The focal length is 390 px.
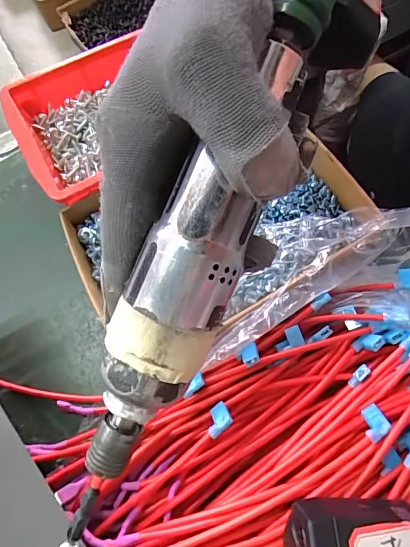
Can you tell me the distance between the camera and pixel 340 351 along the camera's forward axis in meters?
0.255

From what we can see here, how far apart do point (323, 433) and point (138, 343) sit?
6.12 inches

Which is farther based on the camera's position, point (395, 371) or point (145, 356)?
point (395, 371)

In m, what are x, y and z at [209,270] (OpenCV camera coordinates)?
(0.002, -0.002, 0.143)

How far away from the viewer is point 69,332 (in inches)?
12.34

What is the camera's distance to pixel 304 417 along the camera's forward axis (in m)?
0.250

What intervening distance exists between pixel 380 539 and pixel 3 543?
16.1cm

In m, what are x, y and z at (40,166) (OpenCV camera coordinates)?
(-0.123, -0.082, 0.295)

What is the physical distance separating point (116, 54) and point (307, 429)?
0.339 meters

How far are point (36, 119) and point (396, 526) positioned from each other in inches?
15.36

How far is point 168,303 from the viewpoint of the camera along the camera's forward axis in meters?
0.143

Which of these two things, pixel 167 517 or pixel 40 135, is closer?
pixel 167 517

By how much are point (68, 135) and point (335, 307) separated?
10.22 inches

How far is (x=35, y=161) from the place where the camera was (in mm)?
297

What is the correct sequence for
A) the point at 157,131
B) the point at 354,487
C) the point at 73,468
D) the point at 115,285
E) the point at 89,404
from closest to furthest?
the point at 157,131 → the point at 115,285 → the point at 354,487 → the point at 73,468 → the point at 89,404

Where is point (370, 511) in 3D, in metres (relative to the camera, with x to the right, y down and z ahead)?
(0.079, 0.112, 0.188)

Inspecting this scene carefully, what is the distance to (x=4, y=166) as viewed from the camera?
0.363m

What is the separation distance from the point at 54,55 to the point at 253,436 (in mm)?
541

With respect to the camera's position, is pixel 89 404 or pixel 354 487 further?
pixel 89 404

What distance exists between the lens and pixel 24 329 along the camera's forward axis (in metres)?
0.317

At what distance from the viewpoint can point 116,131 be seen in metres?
0.140

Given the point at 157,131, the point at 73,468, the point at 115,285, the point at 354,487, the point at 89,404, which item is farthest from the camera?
the point at 89,404

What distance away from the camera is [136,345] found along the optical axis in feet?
0.481
